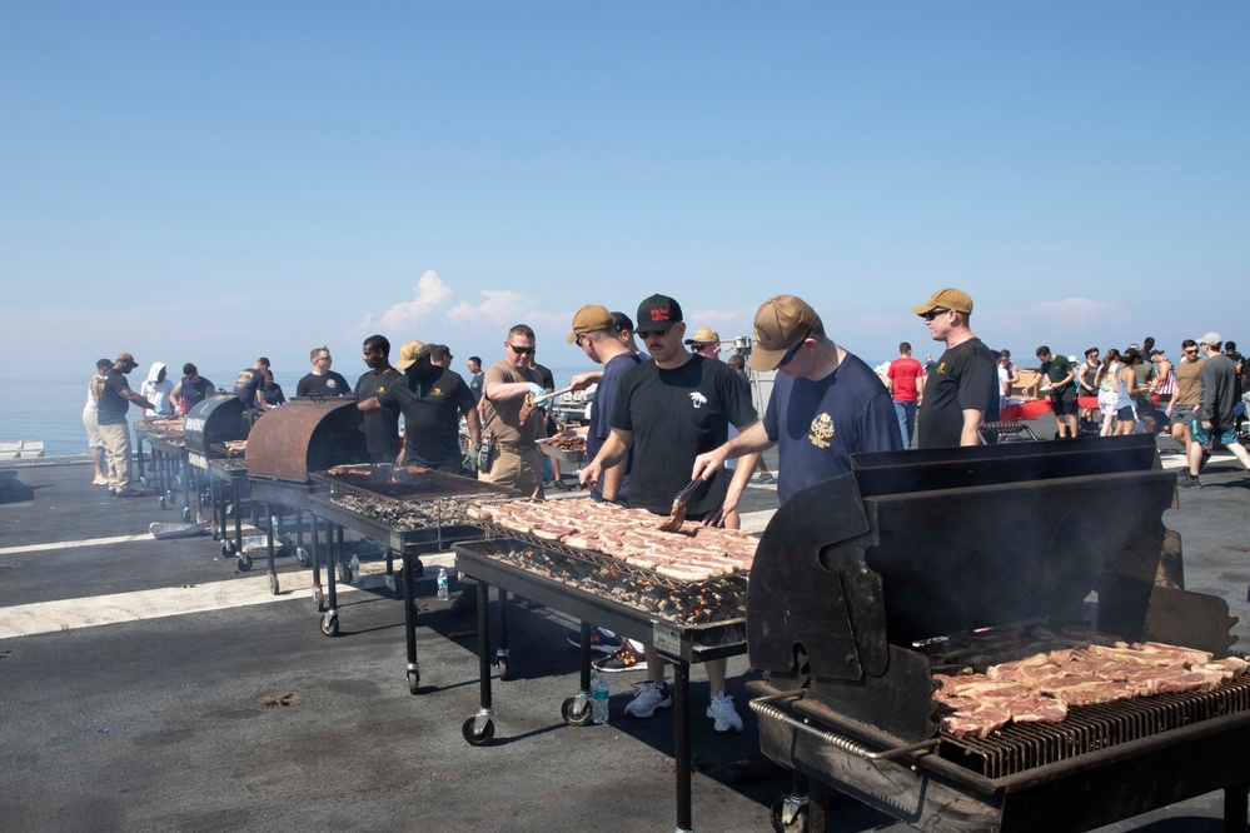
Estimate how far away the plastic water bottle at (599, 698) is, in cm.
547.7
